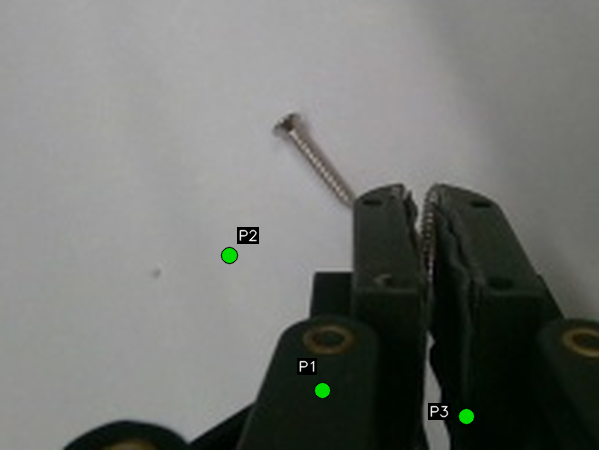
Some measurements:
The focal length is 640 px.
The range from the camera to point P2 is 13.4 centimeters.
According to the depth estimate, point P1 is 6.2 centimeters from the camera.
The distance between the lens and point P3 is 7.6 centimeters.
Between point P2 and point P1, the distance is 7.5 centimeters.
